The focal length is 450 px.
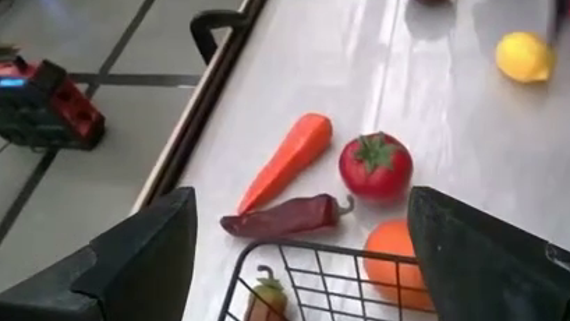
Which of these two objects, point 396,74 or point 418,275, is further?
point 396,74

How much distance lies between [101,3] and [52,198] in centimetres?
135.5

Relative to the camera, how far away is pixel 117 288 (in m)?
0.063

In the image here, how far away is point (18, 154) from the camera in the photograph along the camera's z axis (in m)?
1.975

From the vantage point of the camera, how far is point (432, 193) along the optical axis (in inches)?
4.07

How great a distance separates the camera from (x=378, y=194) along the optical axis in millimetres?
439

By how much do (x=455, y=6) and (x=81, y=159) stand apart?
1662mm

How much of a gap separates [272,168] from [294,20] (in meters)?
0.288

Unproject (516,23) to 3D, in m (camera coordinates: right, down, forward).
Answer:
(0.288, -0.172, 0.565)

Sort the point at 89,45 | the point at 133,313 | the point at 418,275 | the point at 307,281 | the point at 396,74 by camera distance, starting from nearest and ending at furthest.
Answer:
1. the point at 133,313
2. the point at 418,275
3. the point at 307,281
4. the point at 396,74
5. the point at 89,45

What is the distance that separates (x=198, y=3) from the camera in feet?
7.486

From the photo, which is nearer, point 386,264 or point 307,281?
point 386,264

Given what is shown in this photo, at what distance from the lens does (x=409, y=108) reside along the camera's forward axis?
1.750 ft

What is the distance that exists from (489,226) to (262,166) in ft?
1.505

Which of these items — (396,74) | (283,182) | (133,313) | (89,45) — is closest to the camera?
(133,313)

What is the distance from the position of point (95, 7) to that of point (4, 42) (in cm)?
61.9

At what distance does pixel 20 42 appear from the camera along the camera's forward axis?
2554 millimetres

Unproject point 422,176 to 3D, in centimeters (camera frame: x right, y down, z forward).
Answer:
(14.3, 1.6, 47.9)

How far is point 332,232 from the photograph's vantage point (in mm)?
469

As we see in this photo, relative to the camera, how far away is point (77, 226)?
164.8cm

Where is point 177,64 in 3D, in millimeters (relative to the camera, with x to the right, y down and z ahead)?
(-496, -442, 2037)

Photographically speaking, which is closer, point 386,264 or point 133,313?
point 133,313

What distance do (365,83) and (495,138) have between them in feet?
0.546
